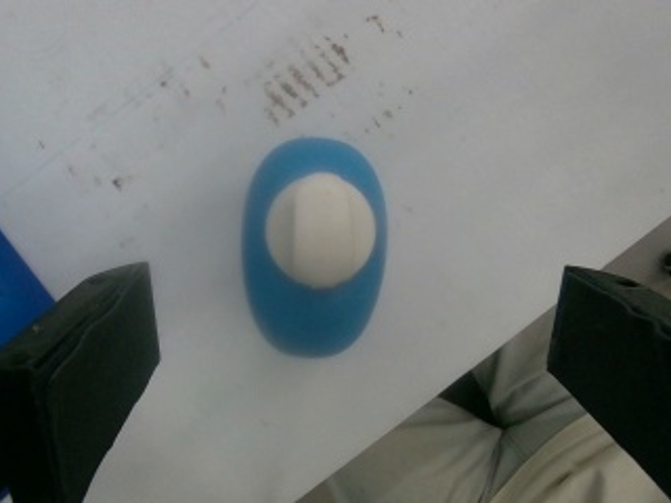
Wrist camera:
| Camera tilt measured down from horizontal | 84 deg |
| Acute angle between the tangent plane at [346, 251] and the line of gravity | 61 deg |
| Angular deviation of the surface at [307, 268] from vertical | 61 deg |
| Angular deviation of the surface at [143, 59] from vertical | 90 deg |
